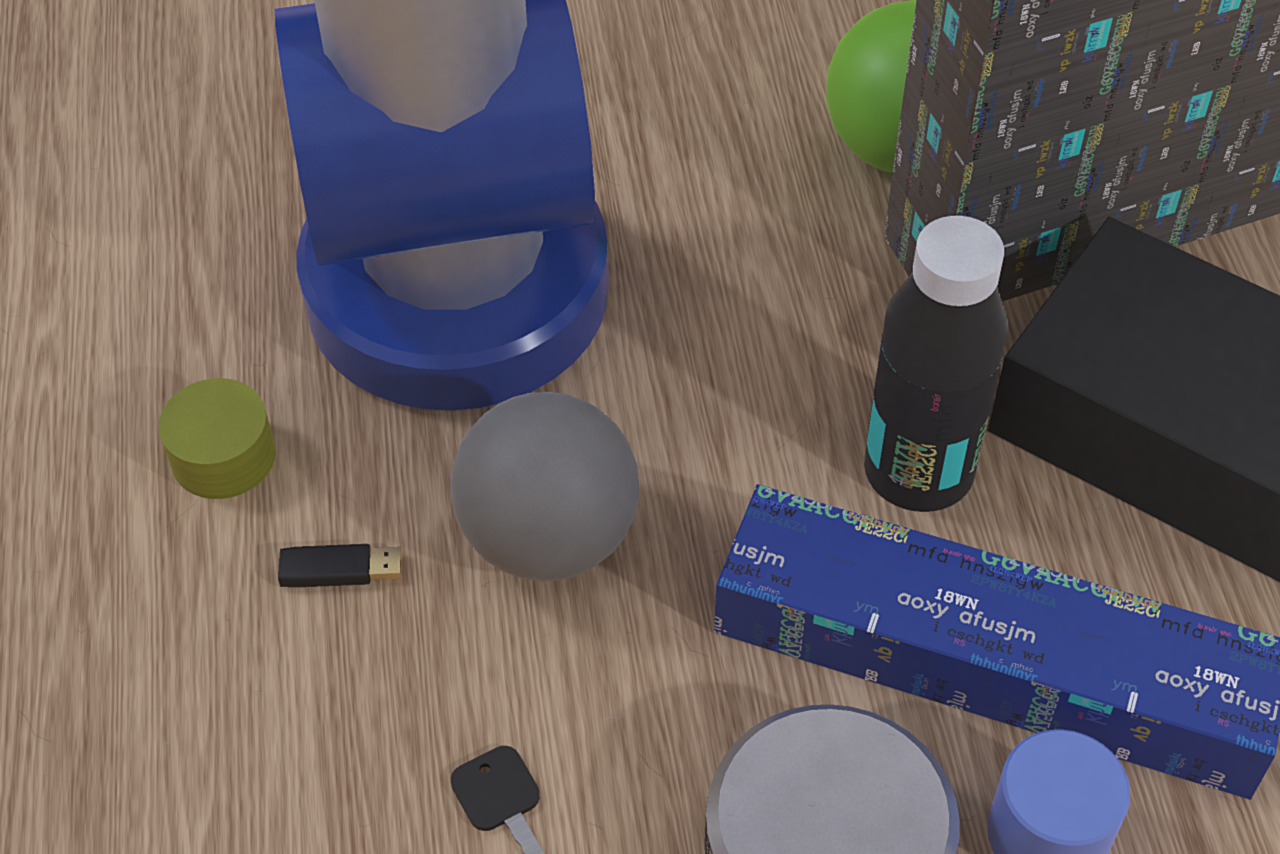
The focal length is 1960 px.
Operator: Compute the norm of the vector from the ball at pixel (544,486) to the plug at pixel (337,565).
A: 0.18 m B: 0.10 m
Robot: B
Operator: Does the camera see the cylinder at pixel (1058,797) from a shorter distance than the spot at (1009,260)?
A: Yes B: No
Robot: A
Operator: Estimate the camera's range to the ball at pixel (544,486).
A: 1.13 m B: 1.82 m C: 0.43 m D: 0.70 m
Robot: D
